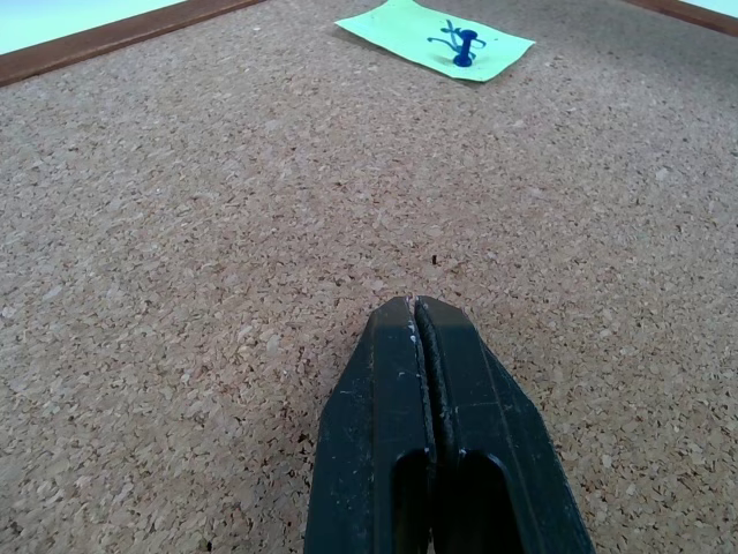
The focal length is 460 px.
Camera-to-point (656, 309) range (cm)?
Answer: 11.7 cm
I'm trying to figure out if point (256, 75) or the green note near (437, 38) is closer to the camera. Which?
Answer: Point (256, 75)
What's the depth to point (659, 67) (cm)?
Answer: 20.1 cm
How far from the camera would you say point (334, 109) is (cm)?
Answer: 16.2 cm
Depth estimate for point (721, 534), please. Report lengths in cm.
Answer: 8.6 cm
